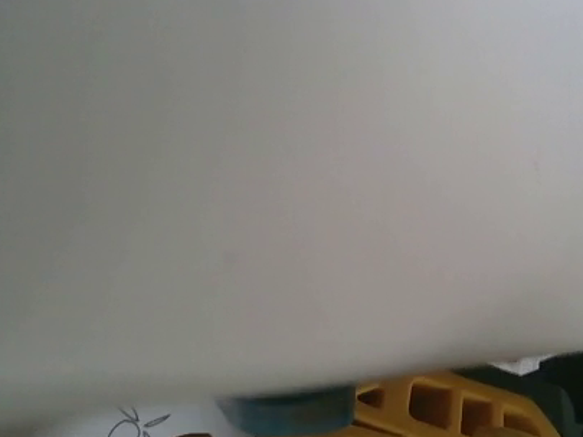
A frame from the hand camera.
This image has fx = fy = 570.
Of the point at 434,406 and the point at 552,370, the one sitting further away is the point at 552,370.
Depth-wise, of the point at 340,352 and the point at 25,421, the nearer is the point at 340,352.
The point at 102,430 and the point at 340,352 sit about 7.1 centimeters from each other.
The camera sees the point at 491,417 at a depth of 12.9 centimeters.
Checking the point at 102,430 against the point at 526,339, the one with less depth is the point at 526,339.
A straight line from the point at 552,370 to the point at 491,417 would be 5.0 centimeters long.
